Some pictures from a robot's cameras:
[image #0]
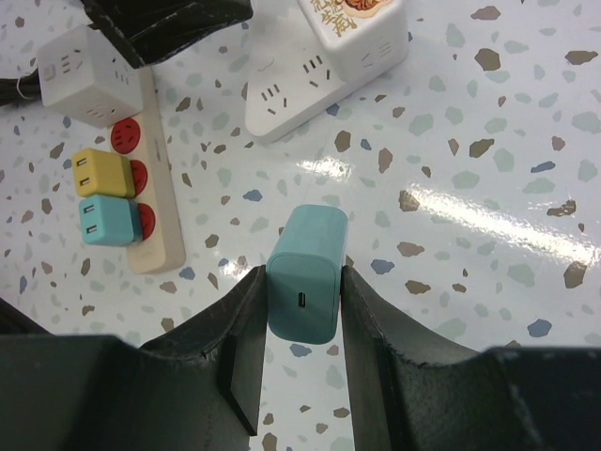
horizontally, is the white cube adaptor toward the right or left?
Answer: left
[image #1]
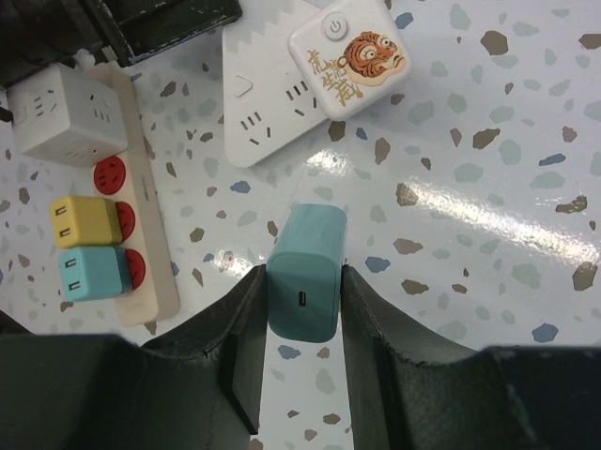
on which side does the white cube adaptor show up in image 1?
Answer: left
